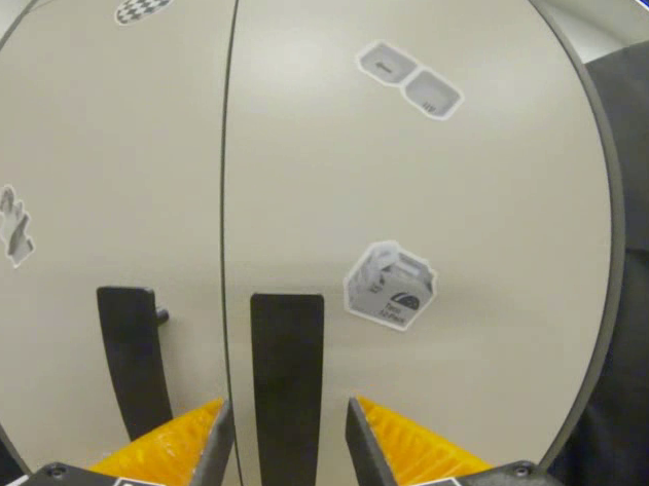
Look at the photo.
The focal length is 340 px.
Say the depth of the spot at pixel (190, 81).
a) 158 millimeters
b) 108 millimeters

a) 158 millimeters

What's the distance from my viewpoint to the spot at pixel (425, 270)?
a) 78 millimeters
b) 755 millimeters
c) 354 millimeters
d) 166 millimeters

d) 166 millimeters

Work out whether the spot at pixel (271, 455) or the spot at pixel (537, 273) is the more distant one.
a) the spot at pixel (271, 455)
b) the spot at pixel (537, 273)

b) the spot at pixel (537, 273)

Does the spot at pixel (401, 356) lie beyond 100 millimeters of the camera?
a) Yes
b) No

a) Yes

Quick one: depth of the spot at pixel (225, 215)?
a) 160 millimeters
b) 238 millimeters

a) 160 millimeters

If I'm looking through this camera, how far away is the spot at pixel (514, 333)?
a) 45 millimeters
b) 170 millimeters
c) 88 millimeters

b) 170 millimeters

